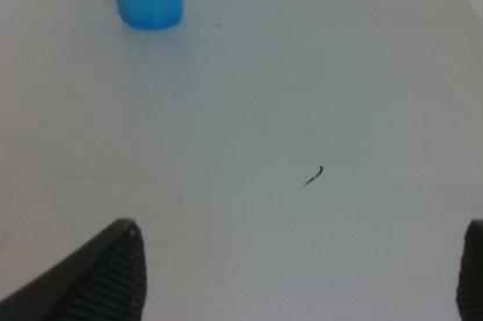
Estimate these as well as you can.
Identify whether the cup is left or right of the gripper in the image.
left

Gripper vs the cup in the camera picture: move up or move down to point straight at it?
up

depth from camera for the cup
402 millimetres

